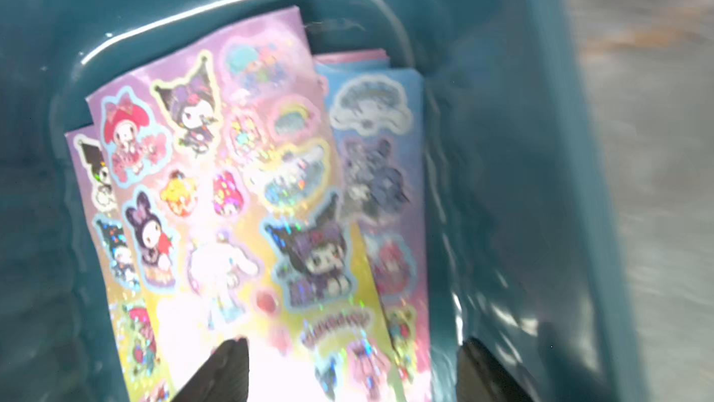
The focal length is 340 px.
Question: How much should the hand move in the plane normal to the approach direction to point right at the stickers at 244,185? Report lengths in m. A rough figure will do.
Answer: left 0.04 m; up 0.03 m

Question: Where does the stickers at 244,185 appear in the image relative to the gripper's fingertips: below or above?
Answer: above

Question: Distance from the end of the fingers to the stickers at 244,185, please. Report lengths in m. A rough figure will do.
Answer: 0.06 m

